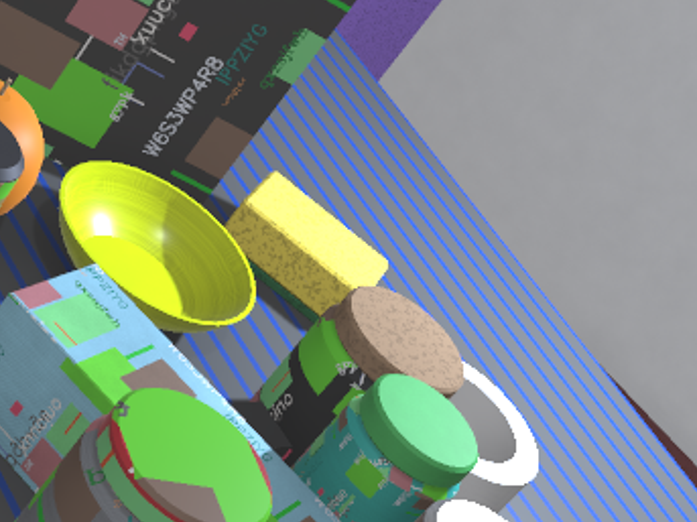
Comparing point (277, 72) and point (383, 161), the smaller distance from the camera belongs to point (277, 72).
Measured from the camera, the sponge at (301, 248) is forty-two inches away.
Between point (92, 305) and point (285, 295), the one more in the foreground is point (92, 305).
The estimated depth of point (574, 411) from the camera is forty-eight inches.
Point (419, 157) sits fifty-five inches from the camera.
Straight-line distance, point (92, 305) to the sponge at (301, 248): eleven inches.
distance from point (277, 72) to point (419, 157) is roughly fifteen inches
